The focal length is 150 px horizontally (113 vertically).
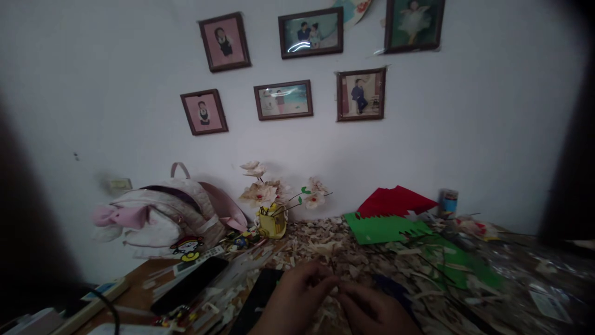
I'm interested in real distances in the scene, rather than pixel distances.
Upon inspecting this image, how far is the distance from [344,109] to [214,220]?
68.6 cm

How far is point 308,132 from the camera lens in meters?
0.537

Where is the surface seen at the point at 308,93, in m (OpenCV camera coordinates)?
(0.039, -0.335, 0.508)

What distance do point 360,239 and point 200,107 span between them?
84.6 centimetres

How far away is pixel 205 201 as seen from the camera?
1.625 feet

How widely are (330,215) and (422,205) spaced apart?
353mm

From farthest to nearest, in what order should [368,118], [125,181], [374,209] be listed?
1. [125,181]
2. [374,209]
3. [368,118]

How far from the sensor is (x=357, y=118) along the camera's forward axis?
1.658 feet

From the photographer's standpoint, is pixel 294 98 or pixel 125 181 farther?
pixel 125 181

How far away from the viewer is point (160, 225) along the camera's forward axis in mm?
367

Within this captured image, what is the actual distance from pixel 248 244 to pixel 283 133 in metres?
0.526

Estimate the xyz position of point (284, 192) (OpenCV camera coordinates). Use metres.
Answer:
(-0.032, 0.089, 0.370)

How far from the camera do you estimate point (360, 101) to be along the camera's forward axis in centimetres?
49.0

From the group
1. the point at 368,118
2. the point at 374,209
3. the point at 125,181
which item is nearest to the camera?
the point at 368,118

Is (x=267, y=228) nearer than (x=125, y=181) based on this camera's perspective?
Yes

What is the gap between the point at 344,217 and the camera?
0.573 metres

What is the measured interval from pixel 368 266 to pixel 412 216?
33.4cm

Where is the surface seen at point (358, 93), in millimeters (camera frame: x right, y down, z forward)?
(205, -322, 485)

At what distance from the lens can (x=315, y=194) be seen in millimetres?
467

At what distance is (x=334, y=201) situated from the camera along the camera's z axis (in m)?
0.593

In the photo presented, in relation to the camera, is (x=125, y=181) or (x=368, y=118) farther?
(x=125, y=181)

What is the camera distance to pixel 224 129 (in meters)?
0.572

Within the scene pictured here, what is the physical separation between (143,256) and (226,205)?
28.1cm
